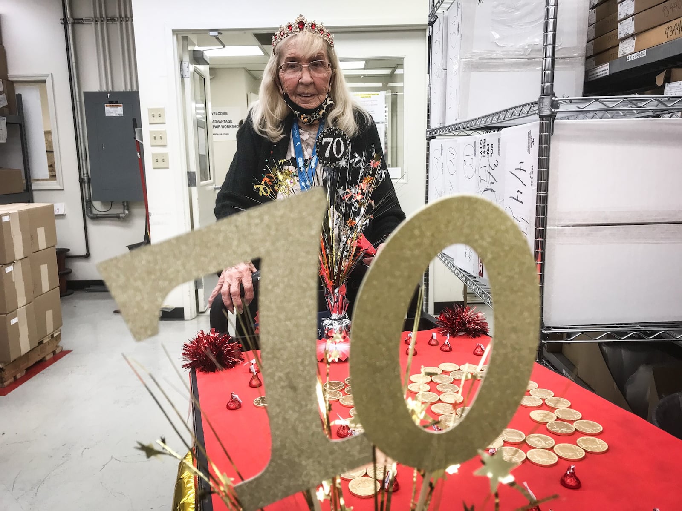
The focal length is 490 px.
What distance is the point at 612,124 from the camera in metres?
1.23

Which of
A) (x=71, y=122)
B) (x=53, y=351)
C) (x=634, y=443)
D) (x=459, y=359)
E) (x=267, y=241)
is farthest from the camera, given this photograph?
(x=71, y=122)

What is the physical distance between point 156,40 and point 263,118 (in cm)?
221

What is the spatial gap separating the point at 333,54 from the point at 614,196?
3.55ft

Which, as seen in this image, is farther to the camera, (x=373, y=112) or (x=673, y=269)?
(x=373, y=112)

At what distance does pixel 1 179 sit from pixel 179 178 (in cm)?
133

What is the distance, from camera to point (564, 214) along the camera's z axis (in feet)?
4.14

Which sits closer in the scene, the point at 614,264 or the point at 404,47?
the point at 614,264

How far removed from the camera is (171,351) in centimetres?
323

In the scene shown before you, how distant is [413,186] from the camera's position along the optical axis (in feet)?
11.9

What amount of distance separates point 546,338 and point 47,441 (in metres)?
2.18

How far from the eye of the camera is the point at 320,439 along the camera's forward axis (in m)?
0.49

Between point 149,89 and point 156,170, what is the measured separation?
0.58 m

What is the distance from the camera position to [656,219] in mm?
1306

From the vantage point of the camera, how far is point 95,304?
175 inches

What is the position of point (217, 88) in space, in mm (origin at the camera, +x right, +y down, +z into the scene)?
(-1776, -2402, 7023)

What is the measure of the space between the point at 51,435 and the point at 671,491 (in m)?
2.44

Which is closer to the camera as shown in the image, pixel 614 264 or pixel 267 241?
pixel 267 241

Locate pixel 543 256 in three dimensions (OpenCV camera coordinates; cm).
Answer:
(52, 0, 125)

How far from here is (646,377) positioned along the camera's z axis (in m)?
1.56

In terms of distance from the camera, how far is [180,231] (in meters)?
3.78

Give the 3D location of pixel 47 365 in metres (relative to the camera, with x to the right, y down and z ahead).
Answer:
(-1.84, 0.69, 3.07)

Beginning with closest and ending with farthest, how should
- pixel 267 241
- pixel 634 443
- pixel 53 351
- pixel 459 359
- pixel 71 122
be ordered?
pixel 267 241, pixel 634 443, pixel 459 359, pixel 53 351, pixel 71 122
